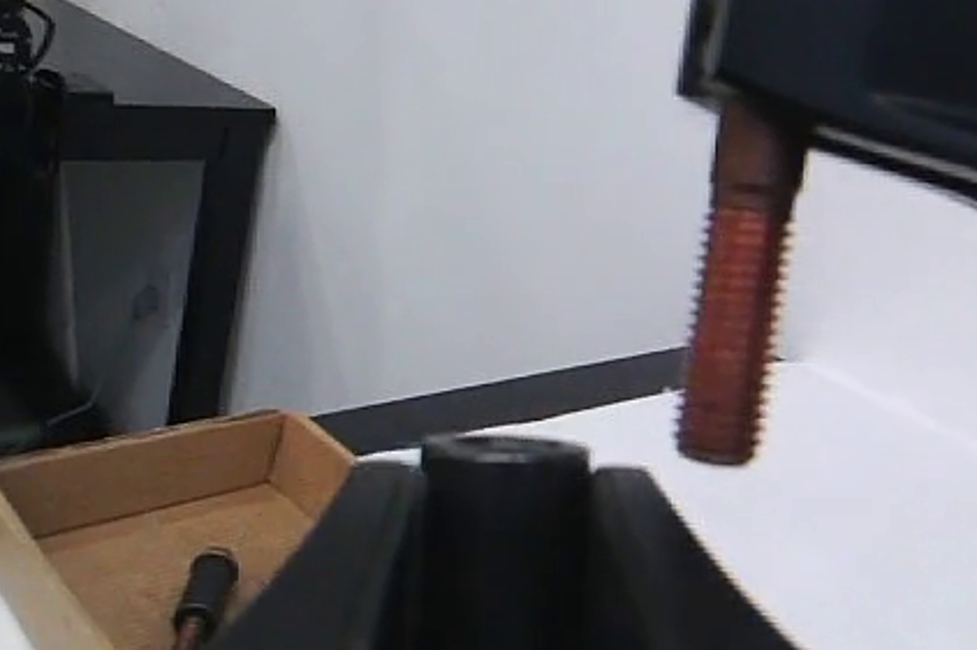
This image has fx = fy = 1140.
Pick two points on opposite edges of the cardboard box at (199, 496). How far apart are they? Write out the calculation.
Physical span ≈ 16.3 cm
Endpoints: (16, 616), (313, 423)
Span in pixels = √((313 - 16)² + (616 - 423)²) = 354 px
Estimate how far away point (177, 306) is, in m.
1.64
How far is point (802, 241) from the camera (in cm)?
90.6
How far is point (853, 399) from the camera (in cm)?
84.8
